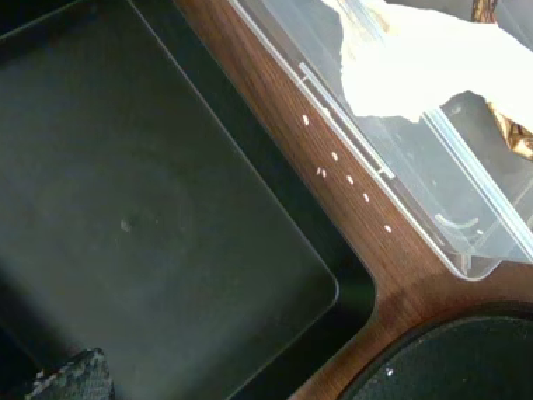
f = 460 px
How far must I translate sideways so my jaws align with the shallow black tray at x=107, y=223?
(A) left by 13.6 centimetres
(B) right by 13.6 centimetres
A

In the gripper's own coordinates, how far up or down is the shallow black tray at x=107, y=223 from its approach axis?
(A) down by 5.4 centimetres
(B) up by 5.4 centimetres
A

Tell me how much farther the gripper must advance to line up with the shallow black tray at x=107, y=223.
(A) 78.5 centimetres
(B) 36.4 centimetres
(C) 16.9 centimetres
C

